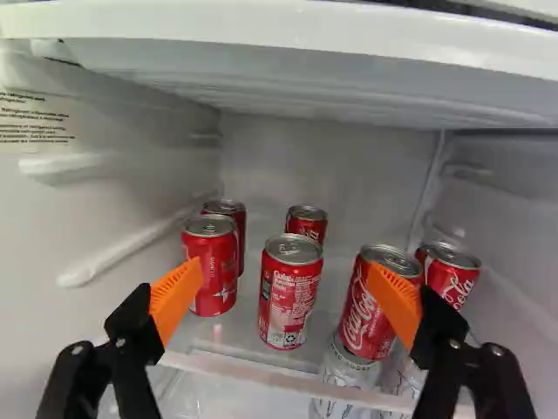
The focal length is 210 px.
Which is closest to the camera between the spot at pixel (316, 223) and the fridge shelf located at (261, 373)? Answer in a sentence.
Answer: Between the fridge shelf located at (261, 373) and the spot at pixel (316, 223), the nearer to the camera turns out to be the fridge shelf located at (261, 373).
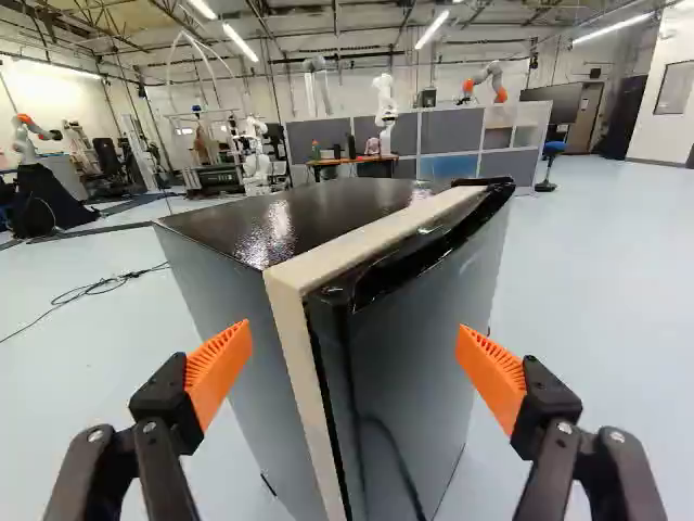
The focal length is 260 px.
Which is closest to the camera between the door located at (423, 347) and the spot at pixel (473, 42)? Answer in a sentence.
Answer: Between the spot at pixel (473, 42) and the door located at (423, 347), the nearer to the camera turns out to be the door located at (423, 347).
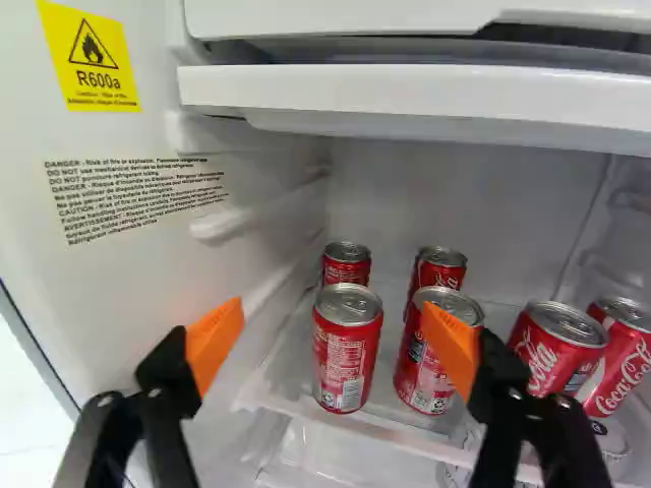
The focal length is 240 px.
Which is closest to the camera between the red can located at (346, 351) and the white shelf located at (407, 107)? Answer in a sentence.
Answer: Between the white shelf located at (407, 107) and the red can located at (346, 351), the nearer to the camera turns out to be the white shelf.
